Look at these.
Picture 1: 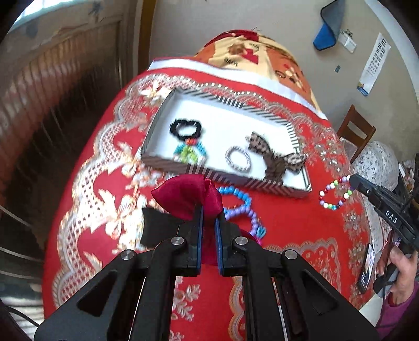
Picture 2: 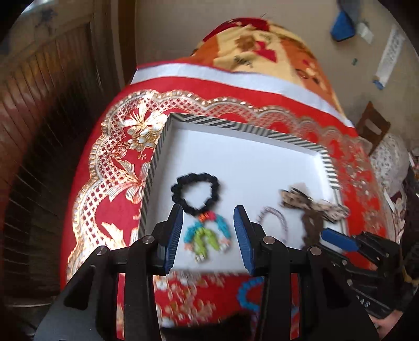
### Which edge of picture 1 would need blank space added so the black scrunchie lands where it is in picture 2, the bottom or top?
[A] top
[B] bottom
A

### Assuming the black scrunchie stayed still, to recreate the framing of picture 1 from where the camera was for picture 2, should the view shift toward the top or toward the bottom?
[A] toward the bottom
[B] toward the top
A

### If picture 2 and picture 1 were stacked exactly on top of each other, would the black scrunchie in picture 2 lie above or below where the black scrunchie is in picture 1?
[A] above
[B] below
B

